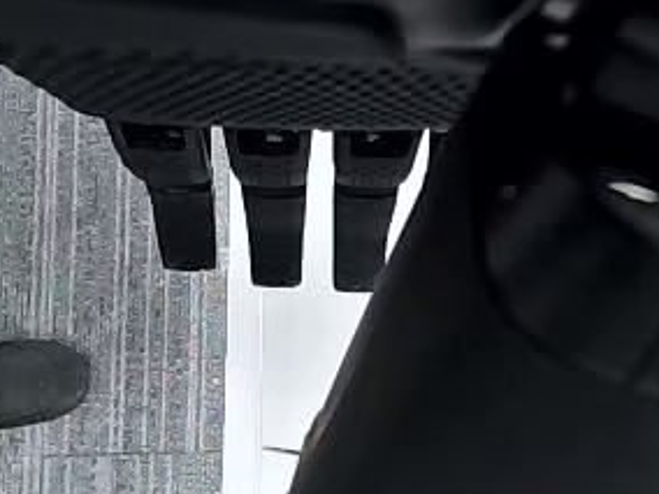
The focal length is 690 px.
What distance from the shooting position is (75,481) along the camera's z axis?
1.828 ft

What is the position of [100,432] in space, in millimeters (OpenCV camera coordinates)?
(-194, 158, 573)

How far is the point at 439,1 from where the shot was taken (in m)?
0.052

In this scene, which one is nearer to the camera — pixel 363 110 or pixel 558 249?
pixel 558 249

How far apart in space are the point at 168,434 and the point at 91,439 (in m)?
0.064

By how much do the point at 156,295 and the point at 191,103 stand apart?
0.553m

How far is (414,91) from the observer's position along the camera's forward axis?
7.6 centimetres

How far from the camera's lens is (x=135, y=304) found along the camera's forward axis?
605 mm

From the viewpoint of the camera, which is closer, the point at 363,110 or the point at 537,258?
the point at 537,258

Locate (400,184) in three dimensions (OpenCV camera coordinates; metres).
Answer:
(0.013, -0.011, 0.131)

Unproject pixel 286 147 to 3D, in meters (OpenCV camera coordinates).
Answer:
(-0.008, -0.018, 0.127)

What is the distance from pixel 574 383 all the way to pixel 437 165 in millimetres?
16

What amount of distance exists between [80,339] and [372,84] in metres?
0.557

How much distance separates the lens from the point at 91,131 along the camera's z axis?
61.6 centimetres

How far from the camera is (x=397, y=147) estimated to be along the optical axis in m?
0.117

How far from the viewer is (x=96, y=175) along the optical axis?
61.1 cm

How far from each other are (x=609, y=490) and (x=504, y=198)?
0.022 metres

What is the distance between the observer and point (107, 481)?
567 mm

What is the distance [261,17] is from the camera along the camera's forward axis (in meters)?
0.055

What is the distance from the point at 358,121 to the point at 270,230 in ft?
0.251
